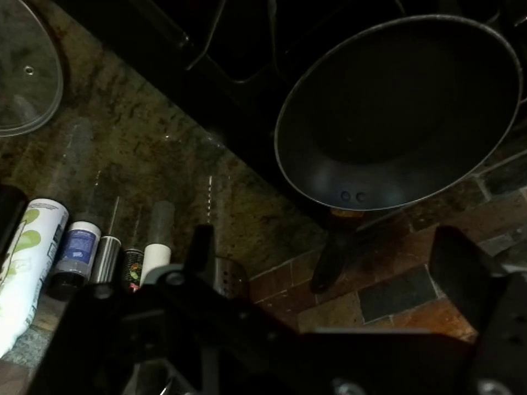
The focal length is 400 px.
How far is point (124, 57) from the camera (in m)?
0.37
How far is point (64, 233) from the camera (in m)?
0.55
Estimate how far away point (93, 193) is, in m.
0.54
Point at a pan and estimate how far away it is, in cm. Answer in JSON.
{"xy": [399, 109], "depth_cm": 37.6}
